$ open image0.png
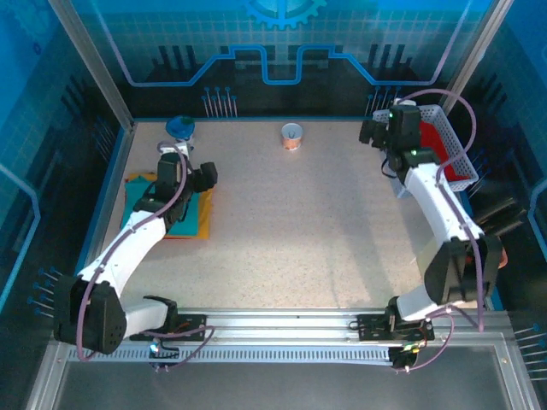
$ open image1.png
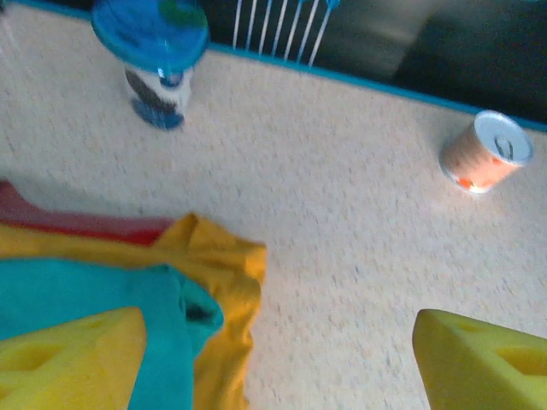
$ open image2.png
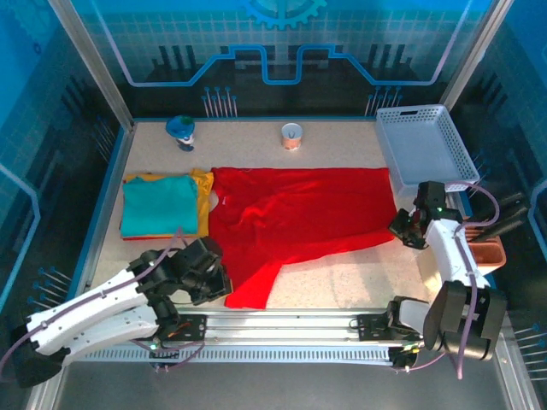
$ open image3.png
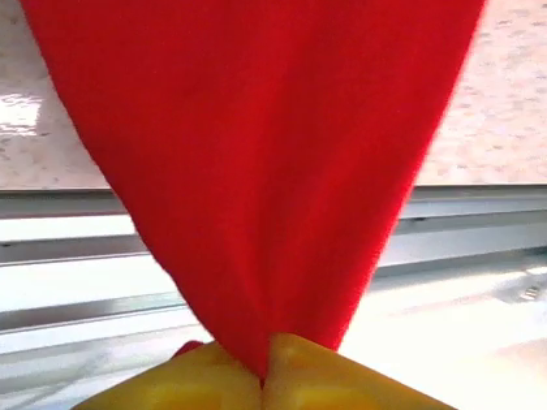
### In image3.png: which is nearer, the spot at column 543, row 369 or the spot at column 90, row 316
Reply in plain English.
It's the spot at column 90, row 316.

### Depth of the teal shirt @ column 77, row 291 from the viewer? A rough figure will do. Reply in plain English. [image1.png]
Close to 17 cm.

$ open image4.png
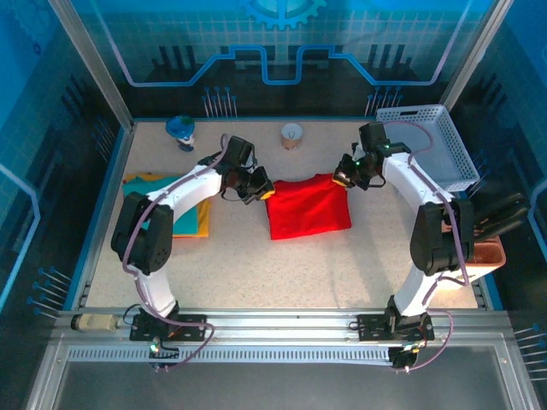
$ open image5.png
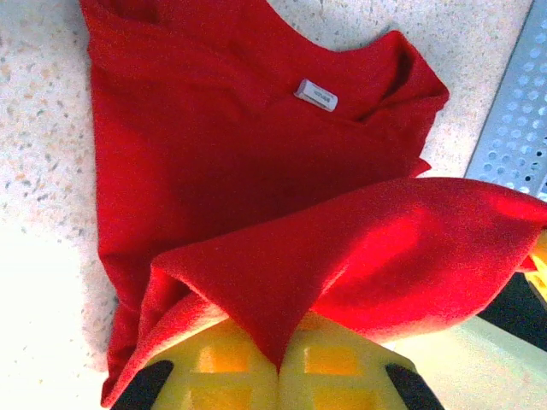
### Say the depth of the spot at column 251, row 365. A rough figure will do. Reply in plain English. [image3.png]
Maybe 8 cm.

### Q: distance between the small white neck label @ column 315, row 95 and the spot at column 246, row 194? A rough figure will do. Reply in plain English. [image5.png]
Straight line: 7 cm.

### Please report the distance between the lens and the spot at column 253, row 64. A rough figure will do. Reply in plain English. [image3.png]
The spot at column 253, row 64 sits about 16 cm away.

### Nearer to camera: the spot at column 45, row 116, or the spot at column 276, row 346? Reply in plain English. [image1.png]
Should be the spot at column 276, row 346.

